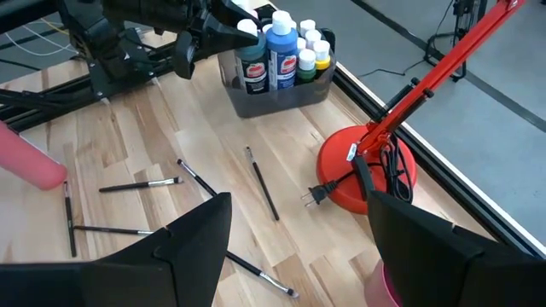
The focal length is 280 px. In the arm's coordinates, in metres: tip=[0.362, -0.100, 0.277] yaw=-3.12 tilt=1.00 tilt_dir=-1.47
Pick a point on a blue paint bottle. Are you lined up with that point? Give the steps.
Blue paint bottle: pixel (281, 37)
Where the gripper would land if lowered straight down: (316, 306)
Gap right in the image: about -0.023 m
Gap up in the image: about 0.337 m
Image right, in the arm's axes = (cos(yaw), sin(yaw)) = (cos(-3.12), sin(-3.12)) = (-1.000, -0.022)
Image up, in the arm's axes = (-sin(yaw), cos(yaw)) = (0.022, -1.000)
Move = gap right * image right + gap up * image up = -0.023 * (-1.000, -0.022) + 0.337 * (0.022, -1.000) = (0.030, -0.336) m
Goal = tip + move = (0.362, -0.100) + (0.030, -0.336) = (0.392, -0.436) m
Distance to move = sqrt(0.030^2 + (-0.336)^2) = 0.337 m
Lined up (within 0.02 m)? 0.337 >= 0.02, so no
